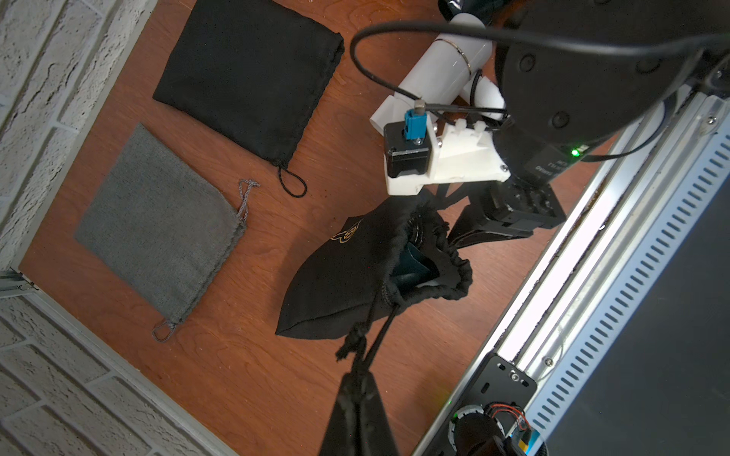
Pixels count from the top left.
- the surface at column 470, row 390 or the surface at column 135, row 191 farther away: the surface at column 135, row 191
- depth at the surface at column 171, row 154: 15.8 in
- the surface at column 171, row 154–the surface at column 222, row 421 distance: 15.7 in
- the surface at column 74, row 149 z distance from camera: 17.2 in
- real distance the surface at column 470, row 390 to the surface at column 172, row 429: 19.0 in
